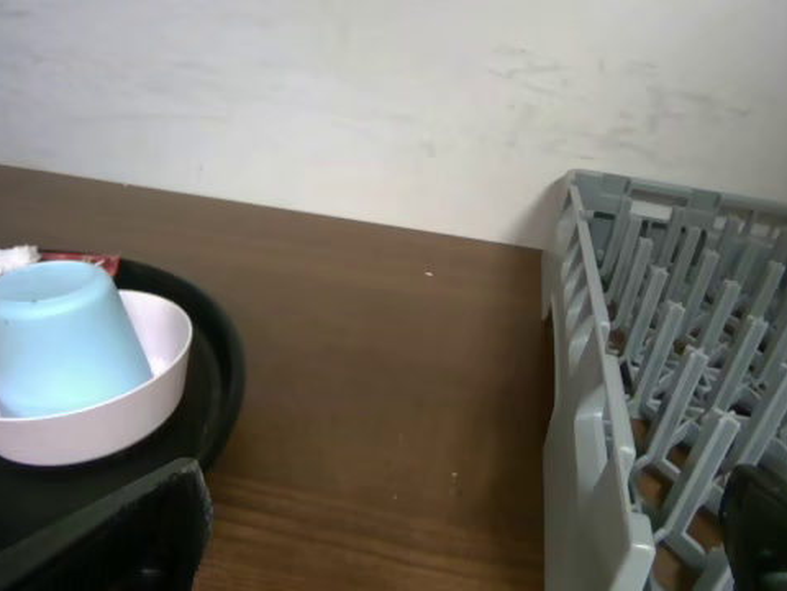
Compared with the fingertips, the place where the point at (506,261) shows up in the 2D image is higher.
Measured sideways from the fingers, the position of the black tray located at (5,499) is 22.8cm to the left.
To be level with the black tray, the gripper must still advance 12.5cm.
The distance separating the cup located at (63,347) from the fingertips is 26.1cm.
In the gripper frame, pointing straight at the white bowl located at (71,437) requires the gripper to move down.
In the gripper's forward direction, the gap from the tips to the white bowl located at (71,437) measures 14.2cm.
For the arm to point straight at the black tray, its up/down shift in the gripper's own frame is 13.4cm down.
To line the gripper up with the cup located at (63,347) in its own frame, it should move 19.9cm to the left and 6.3cm down.
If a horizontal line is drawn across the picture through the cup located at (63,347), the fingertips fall below it.
